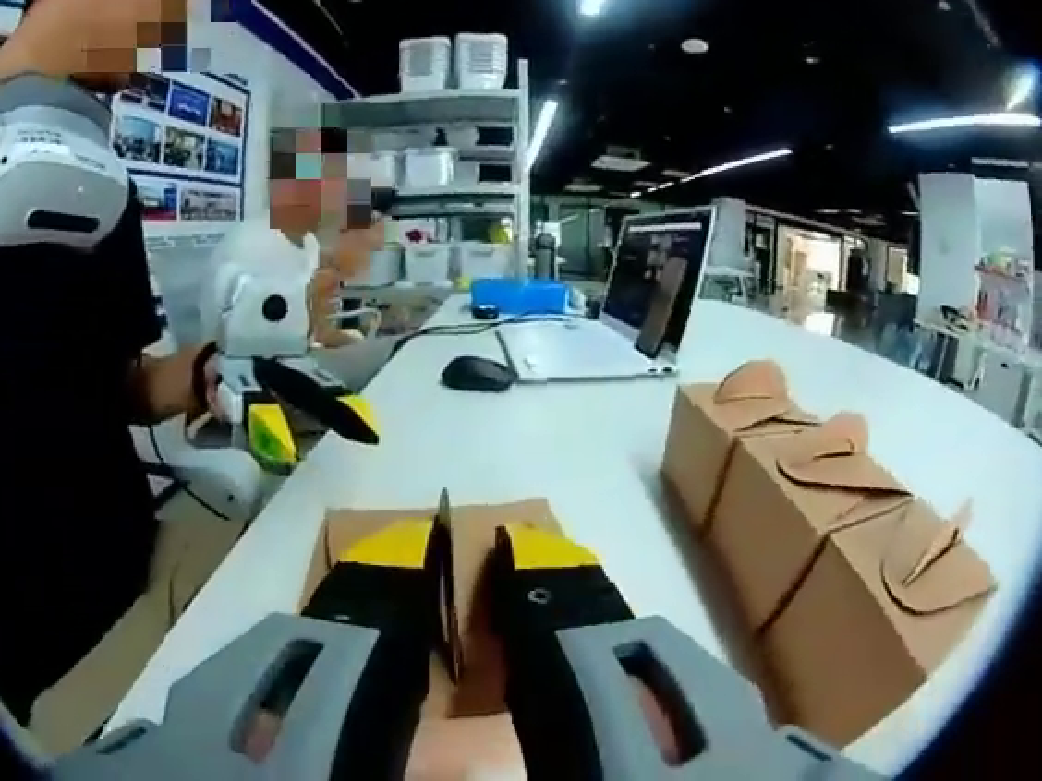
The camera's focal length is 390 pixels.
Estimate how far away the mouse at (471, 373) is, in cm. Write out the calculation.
Physical size: about 9.9 cm
Edges: (442, 371), (516, 377)
Size in pixels = sqrt((516 - 442)^2 + (377 - 371)^2) = 74 px
Distance from the camera = focal length * physical size / size in pixels = 390 * 9.9 / 74 = 52.2 cm
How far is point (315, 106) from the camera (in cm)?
253.8
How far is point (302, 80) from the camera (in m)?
2.267
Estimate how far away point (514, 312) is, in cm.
104.1
